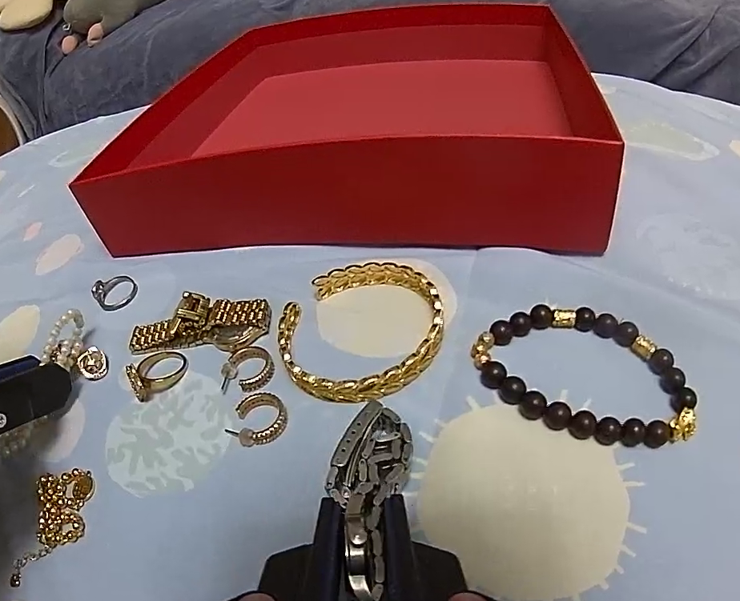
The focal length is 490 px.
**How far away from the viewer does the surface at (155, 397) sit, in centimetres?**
17 cm.

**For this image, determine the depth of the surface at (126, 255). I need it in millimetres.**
235 mm.

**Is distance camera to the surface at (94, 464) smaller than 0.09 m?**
No.

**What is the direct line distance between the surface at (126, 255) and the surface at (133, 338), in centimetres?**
7 cm.

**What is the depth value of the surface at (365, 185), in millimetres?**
182 mm.

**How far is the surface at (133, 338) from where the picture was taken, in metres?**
0.19 m.

